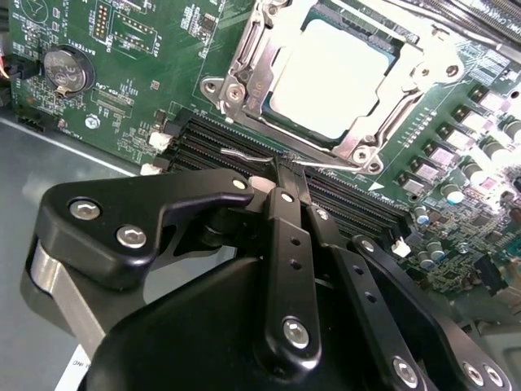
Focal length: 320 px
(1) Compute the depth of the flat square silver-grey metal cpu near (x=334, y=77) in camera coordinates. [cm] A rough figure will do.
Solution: The flat square silver-grey metal cpu near (x=334, y=77) sits about 14 centimetres away.
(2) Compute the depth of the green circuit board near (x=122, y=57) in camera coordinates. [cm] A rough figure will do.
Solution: The green circuit board near (x=122, y=57) sits about 15 centimetres away.
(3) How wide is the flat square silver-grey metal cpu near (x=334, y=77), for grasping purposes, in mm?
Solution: Somewhere near 44 millimetres.
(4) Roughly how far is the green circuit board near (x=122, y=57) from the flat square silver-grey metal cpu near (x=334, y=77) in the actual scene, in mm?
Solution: roughly 100 millimetres
